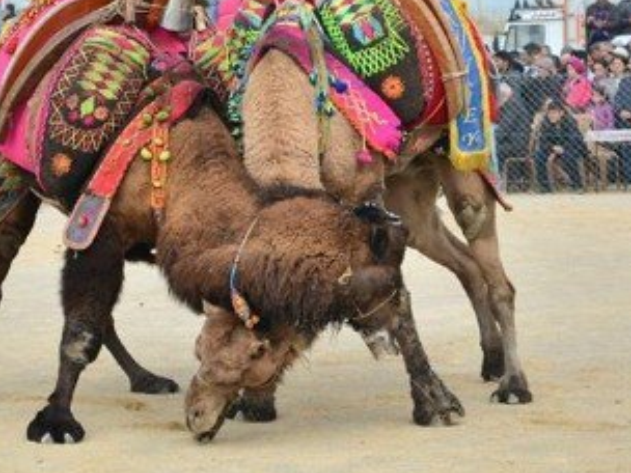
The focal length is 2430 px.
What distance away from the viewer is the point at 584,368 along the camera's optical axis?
41.2ft

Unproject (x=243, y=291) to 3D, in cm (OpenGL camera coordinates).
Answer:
(-29, -22, -985)

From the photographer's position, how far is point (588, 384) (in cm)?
1198

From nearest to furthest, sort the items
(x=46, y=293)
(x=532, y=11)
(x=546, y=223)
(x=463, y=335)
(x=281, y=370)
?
(x=281, y=370)
(x=463, y=335)
(x=46, y=293)
(x=546, y=223)
(x=532, y=11)

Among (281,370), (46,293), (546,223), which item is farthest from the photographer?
(546,223)

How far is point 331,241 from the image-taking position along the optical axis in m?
9.91

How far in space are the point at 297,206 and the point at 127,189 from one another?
1114 mm

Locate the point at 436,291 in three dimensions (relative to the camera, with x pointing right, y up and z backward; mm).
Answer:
(806, -365, -16201)

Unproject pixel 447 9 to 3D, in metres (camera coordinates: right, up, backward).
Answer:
(0.66, 1.13, -12.08)

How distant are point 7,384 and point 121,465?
2668 mm

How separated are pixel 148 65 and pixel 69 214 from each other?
79cm

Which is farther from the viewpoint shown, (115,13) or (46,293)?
(46,293)

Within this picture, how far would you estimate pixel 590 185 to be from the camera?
23717 millimetres

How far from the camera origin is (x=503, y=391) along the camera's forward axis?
11.5m

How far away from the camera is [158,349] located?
1393 centimetres

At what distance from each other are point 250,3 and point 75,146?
132 centimetres

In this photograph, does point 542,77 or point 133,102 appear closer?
point 133,102

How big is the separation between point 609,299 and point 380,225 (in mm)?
5674

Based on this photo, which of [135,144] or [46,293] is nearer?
[135,144]

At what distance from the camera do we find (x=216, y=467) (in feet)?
32.8

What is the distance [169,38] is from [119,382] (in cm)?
197

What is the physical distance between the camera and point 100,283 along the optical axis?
36.0 ft

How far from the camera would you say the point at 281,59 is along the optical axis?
10965 mm
